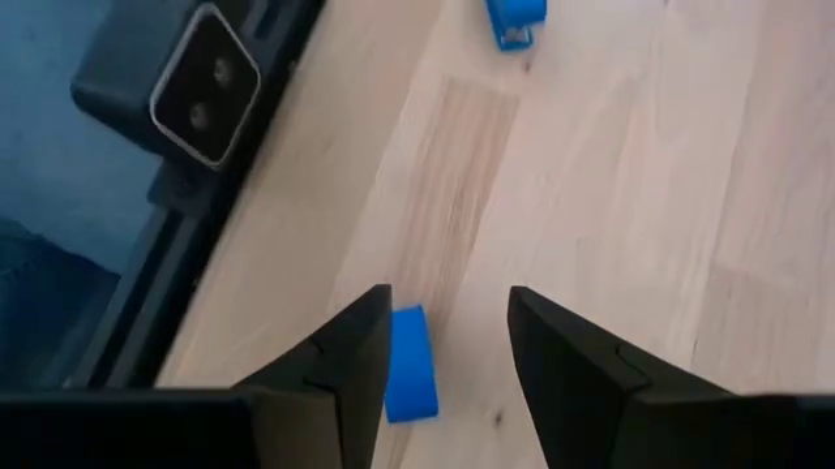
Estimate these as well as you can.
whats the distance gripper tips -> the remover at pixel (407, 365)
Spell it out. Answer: Four centimetres
